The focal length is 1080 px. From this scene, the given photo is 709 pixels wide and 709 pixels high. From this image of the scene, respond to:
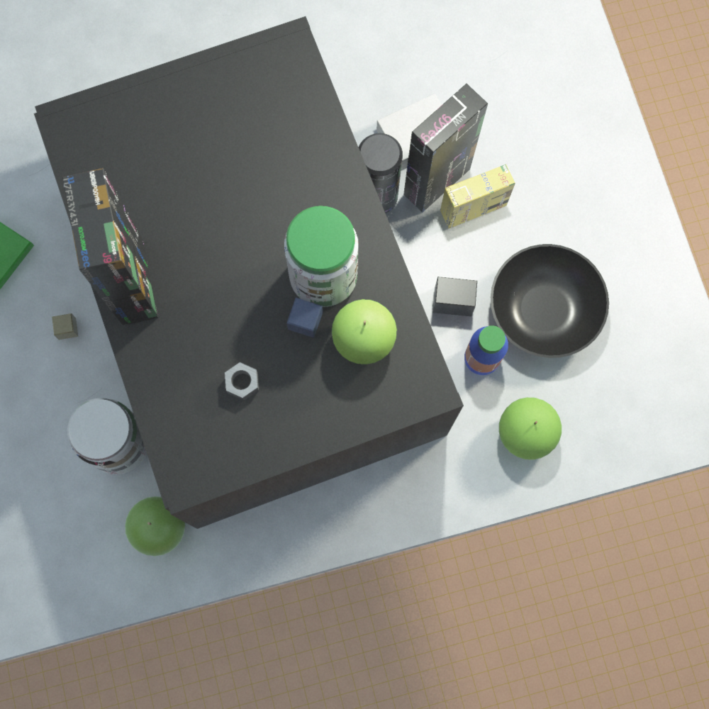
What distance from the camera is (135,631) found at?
6.476 ft

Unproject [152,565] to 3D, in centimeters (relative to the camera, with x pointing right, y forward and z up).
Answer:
(-23.6, 126.0, -24.7)

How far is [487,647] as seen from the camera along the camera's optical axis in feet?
6.464

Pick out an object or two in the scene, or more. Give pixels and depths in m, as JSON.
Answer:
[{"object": "nut", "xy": [235, 373], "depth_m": 1.102}, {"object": "block", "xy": [305, 317], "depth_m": 1.101}]

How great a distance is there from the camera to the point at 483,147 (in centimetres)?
138.5

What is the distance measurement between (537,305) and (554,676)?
91.3 cm

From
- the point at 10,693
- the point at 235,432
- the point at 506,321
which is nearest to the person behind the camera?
the point at 235,432

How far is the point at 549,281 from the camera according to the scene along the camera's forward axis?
1339 millimetres

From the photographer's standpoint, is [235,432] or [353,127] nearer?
[235,432]

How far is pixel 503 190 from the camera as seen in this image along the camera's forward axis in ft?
4.270

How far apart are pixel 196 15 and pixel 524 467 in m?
0.729

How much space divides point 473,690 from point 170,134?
122.5cm

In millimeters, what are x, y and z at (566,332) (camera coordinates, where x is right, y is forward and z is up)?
(260, 1322, 27)

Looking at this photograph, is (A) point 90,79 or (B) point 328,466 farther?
(A) point 90,79

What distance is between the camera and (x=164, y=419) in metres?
1.104

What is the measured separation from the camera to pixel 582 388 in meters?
1.311

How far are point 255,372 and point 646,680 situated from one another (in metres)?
1.212

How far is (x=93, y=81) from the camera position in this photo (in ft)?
4.606
